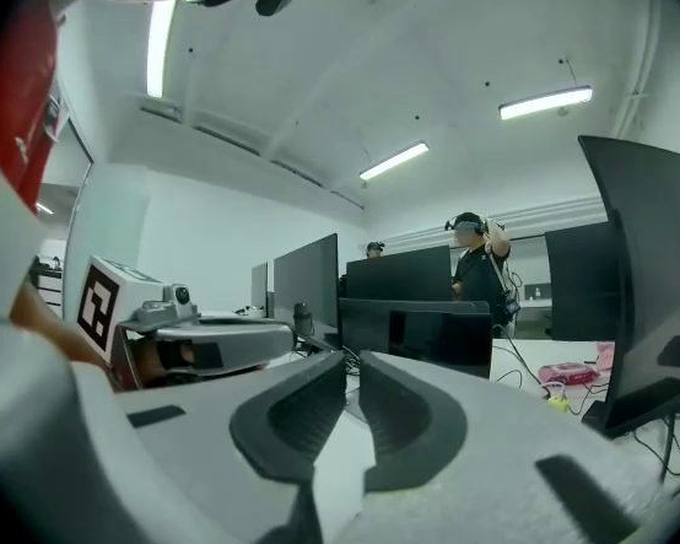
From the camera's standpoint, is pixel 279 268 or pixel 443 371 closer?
pixel 443 371

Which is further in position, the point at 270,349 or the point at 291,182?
the point at 291,182

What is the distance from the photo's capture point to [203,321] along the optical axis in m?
0.15

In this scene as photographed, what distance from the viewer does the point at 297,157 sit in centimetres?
326.1

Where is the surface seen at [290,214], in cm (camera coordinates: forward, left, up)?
(329.1, 93.1, 106.4)

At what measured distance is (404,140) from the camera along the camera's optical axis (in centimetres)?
262.3

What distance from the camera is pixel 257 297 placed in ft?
4.57

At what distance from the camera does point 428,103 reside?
5.961ft

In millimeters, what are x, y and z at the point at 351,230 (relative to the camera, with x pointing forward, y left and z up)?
(4418, -281, 1020)

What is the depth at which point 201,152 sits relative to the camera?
2.23 meters

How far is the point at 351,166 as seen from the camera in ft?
11.46

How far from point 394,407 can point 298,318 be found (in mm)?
697

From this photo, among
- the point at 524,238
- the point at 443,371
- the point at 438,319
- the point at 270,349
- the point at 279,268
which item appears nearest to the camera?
the point at 443,371

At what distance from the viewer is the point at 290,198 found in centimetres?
333.4

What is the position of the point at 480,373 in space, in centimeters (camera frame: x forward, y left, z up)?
(35.8, -34.4, -26.0)

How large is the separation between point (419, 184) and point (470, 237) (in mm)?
2986

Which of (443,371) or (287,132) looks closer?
(443,371)

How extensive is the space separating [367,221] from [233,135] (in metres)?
3.60

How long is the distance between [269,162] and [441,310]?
376.3 cm

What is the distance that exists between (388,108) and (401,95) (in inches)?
11.57

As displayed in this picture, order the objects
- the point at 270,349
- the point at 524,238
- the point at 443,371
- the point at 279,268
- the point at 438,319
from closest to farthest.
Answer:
the point at 443,371 → the point at 270,349 → the point at 438,319 → the point at 279,268 → the point at 524,238

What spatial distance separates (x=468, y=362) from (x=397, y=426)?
45.9 cm

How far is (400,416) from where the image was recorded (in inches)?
2.87
